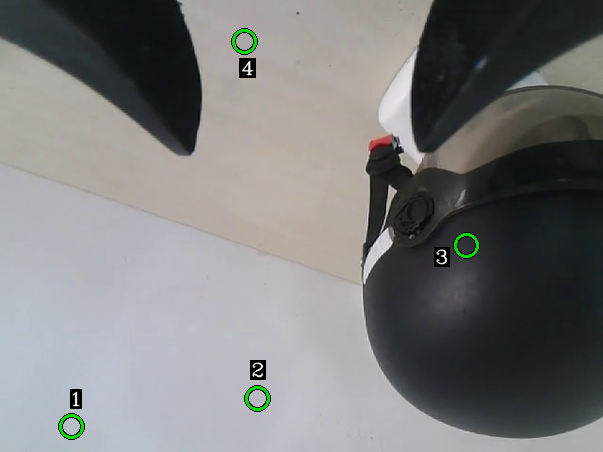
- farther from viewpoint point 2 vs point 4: point 2
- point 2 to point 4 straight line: 0.475 meters
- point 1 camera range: 0.543 meters
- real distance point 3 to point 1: 0.493 meters
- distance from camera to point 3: 0.296 meters
